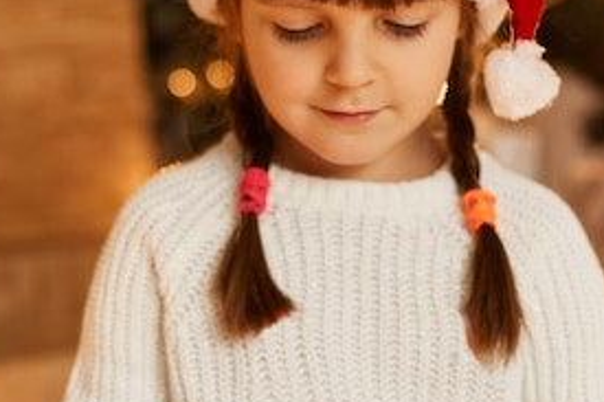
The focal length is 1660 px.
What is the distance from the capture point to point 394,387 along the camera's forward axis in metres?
1.26

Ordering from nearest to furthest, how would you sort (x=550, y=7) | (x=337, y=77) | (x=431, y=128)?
(x=337, y=77), (x=431, y=128), (x=550, y=7)

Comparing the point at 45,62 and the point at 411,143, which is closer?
the point at 411,143

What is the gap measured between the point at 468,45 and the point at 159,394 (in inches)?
14.8

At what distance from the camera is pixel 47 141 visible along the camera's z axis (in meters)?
2.71

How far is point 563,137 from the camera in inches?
133

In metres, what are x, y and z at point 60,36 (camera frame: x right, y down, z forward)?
(-0.39, -0.27, 2.71)

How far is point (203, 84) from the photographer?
2981mm

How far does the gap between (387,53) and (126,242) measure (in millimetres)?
276

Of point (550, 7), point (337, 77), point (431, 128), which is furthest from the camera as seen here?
point (550, 7)

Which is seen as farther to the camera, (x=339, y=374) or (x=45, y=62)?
(x=45, y=62)

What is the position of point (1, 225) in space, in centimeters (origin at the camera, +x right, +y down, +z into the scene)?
(-49, 4, 269)

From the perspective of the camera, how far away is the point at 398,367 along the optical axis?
1263 mm

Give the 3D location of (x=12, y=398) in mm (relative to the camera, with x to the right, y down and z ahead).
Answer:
(-405, 276, 2309)

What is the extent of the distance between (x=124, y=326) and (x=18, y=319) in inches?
49.7

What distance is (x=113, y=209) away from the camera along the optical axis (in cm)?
276

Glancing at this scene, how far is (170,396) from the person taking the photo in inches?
51.4

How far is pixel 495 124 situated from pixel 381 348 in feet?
4.79

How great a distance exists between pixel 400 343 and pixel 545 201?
0.18 m

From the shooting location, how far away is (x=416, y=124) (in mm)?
1262

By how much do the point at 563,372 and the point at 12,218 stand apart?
1571 mm

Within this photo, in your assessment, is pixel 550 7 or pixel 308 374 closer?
pixel 308 374

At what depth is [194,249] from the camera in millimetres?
1314
